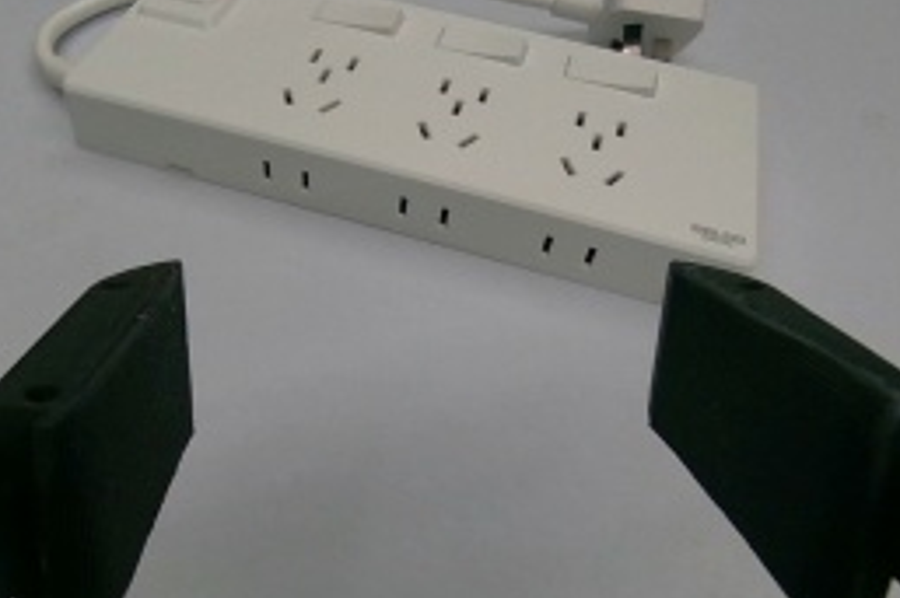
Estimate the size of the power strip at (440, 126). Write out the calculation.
True span ≈ 20.9 cm
Opposite edges: (99, 42), (754, 205)
Span in pixels = √((754 - 99)² + (205 - 42)²) = 675 px
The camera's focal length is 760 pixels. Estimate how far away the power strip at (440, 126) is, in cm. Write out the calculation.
Depth = focal length × true span / span in pixels = 760 × 20.9 / 675 = 23.5 cm
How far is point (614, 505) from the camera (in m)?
0.185
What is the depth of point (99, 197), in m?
0.238
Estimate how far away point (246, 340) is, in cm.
20.9
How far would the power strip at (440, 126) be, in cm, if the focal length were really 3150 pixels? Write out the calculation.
Depth = focal length × true span / span in pixels = 3150 × 20.9 / 675 = 97.5 cm
